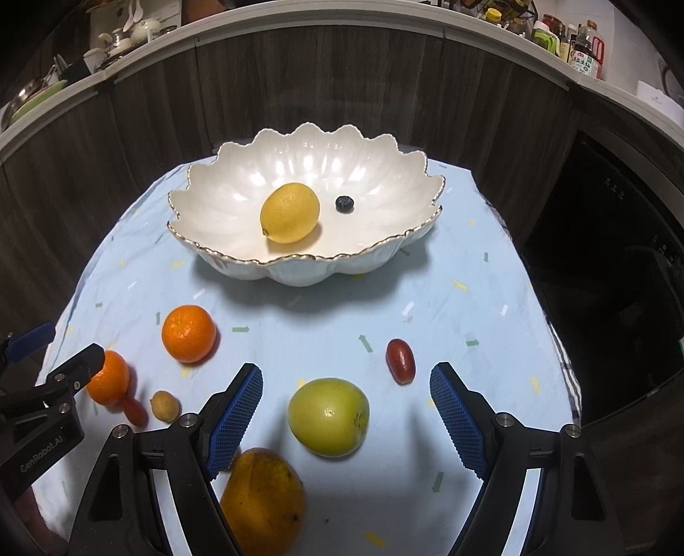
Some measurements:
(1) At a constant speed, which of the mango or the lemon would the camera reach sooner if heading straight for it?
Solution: The mango.
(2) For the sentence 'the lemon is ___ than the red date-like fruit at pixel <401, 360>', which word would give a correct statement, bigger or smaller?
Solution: Bigger.
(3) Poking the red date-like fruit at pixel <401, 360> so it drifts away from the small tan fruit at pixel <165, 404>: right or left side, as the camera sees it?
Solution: Left.
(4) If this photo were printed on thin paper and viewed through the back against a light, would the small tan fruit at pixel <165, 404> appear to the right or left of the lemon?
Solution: Right.
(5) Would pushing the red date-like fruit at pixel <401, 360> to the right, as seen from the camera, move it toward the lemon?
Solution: No.
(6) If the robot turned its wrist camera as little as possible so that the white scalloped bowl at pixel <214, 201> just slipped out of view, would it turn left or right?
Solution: Right.
